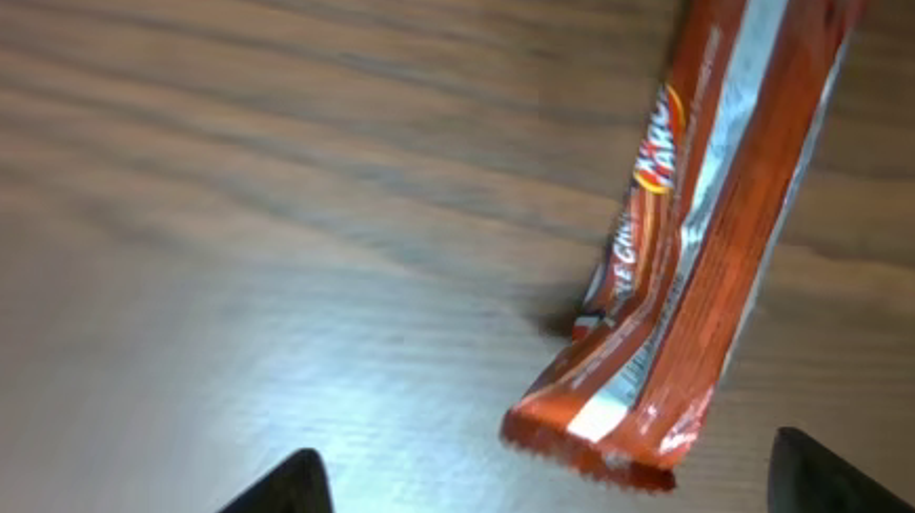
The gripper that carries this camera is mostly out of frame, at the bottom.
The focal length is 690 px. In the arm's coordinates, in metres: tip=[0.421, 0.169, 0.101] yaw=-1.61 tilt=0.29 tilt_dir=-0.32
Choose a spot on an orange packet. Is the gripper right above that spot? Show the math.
Orange packet: pixel (611, 411)
Where the gripper would land: (503, 306)
Offset right in the picture ~ 0.028 m
Offset up in the picture ~ -0.020 m
Picture right, in the arm's axes = (cos(yaw), sin(yaw)) = (cos(-1.61), sin(-1.61)) = (-0.039, -0.999)
Picture up, in the arm's axes = (-sin(yaw), cos(yaw)) = (0.999, -0.039)
Move = offset right * picture right + offset up * picture up = 0.028 * (-0.039, -0.999) + (-0.020) * (0.999, -0.039) = (-0.021, -0.027) m
Goal = tip + move = (0.421, 0.169) + (-0.021, -0.027) = (0.400, 0.142) m
Length of the move = sqrt((-0.021)**2 + (-0.027)**2) = 0.034 m
Lined up (within 0.02 m)? 0.034 >= 0.02, so no
